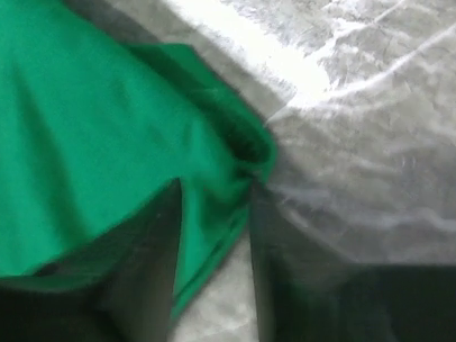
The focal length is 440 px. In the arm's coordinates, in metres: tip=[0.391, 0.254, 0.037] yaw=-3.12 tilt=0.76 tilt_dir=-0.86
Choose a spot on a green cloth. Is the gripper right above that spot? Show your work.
Green cloth: pixel (23, 131)
Going straight down, the gripper lands at: (224, 183)
Error right in the picture ≈ -0.087 m
Error up in the picture ≈ 0.010 m
Picture right, in the arm's axes = (cos(yaw), sin(yaw)) = (cos(-3.12), sin(-3.12)) = (-1.000, -0.022)
Picture up, in the arm's axes = (-sin(yaw), cos(yaw)) = (0.022, -1.000)
Move = error right * picture right + error up * picture up = -0.087 * (-1.000, -0.022) + 0.010 * (0.022, -1.000) = (0.087, -0.008) m
Target = tip + move = (0.391, 0.254) + (0.087, -0.008) = (0.478, 0.246) m
Length of the move = sqrt(0.087^2 + (-0.008)^2) = 0.087 m
Lined up (within 0.02 m)? 0.087 >= 0.02, so no
